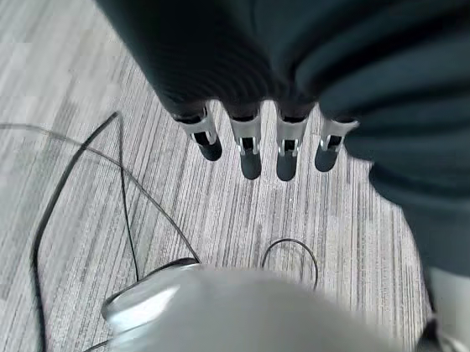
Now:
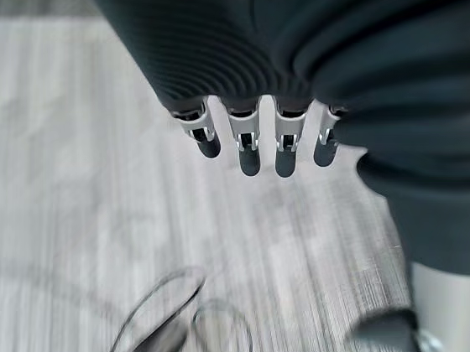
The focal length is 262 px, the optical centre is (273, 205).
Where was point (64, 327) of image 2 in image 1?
[176, 196]
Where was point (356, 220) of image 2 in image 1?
hidden
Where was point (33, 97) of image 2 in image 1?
hidden
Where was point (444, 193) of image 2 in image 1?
on the gripper
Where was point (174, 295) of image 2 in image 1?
[262, 207]
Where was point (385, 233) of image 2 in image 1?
hidden
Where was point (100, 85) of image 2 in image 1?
hidden
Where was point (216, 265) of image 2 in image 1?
[300, 198]
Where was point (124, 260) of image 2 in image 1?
[232, 164]
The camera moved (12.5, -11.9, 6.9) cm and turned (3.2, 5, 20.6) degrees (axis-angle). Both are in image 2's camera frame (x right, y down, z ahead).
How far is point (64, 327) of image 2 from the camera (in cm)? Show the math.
In image 1: (176, 196)
Lens distortion: small
Corrected for the turn = (176, 196) rotated by (-3.2, -5, -20.6) degrees = (155, 251)
Shift in x = 155 − 64 = 91 px
Pixels from centre = 155 − 273 = -118 px
Depth = (focal length × move right − pixels from centre × move ahead) ÷ shift = (262 × 12.5 − (-118) × 6.9) ÷ 91 = (3275 − (-814.2)) ÷ 91 = 4089.2 ÷ 91 = 44.9 cm
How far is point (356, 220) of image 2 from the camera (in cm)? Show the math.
In image 1: hidden, so can't triangulate
Depth by eye ≈ 67.2 cm
